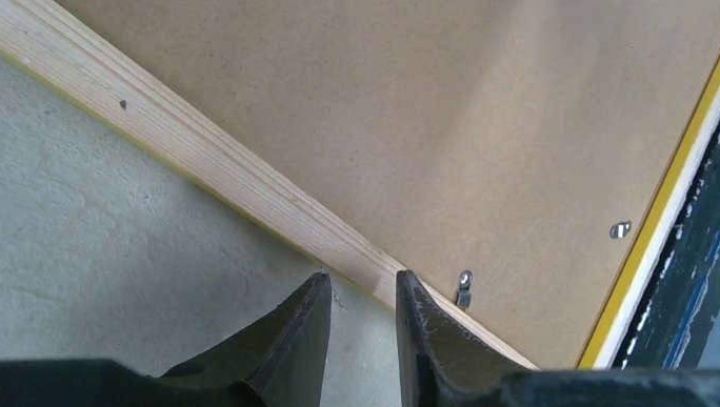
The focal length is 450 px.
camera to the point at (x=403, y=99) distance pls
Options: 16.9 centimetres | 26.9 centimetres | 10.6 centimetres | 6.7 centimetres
16.9 centimetres
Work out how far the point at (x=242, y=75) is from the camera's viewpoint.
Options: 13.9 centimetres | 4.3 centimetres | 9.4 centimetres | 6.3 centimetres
13.9 centimetres
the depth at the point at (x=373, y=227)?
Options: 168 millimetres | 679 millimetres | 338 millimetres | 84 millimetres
168 millimetres
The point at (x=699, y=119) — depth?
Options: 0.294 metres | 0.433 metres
0.294 metres
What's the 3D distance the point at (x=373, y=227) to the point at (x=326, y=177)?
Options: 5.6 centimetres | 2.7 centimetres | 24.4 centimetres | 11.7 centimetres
2.7 centimetres
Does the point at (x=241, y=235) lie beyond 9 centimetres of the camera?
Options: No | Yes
Yes
